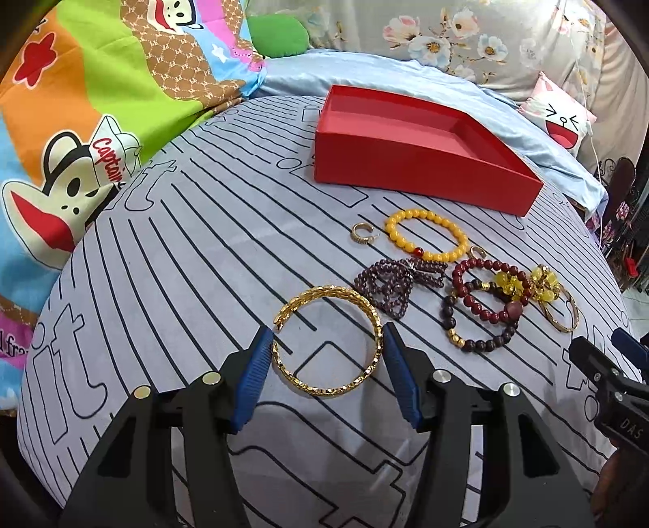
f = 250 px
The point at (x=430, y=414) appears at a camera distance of 5.9 cm.
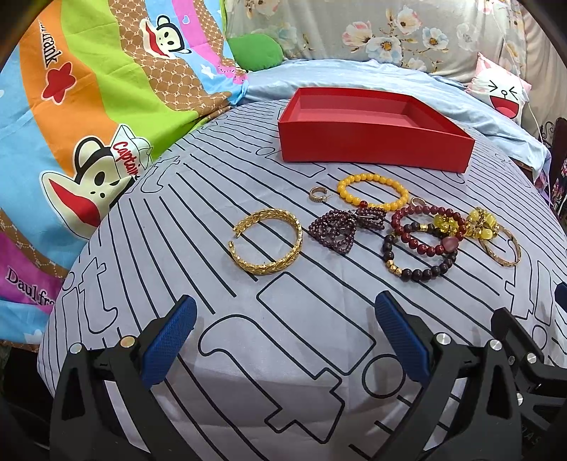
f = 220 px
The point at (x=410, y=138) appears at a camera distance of 19.1 cm.
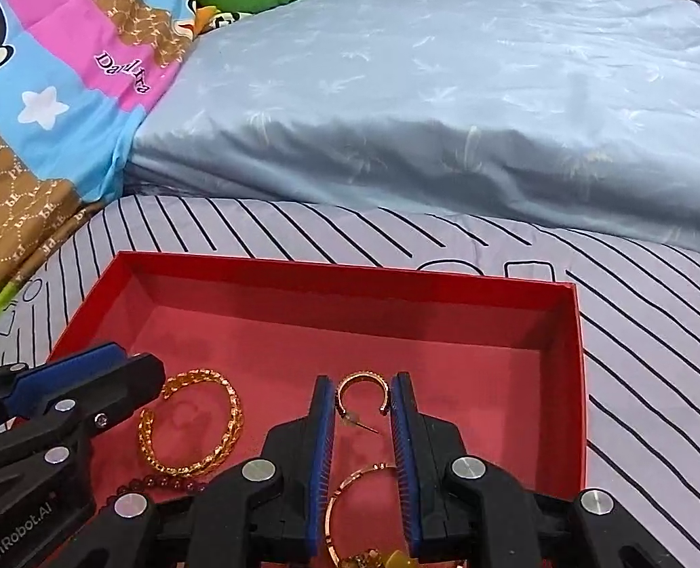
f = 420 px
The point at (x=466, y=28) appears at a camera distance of 44.4 cm.
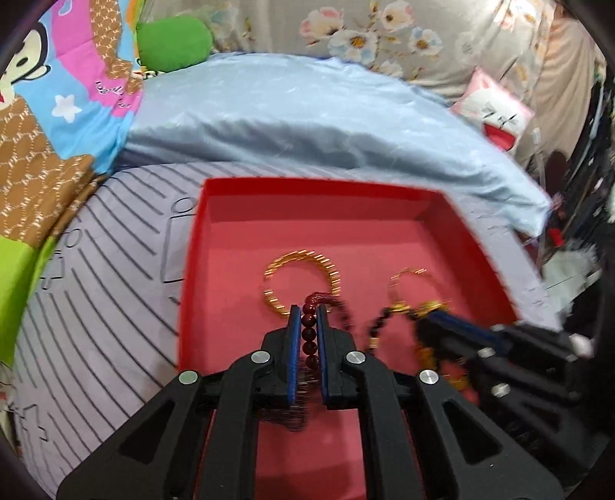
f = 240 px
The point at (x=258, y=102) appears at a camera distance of 33.6 cm.
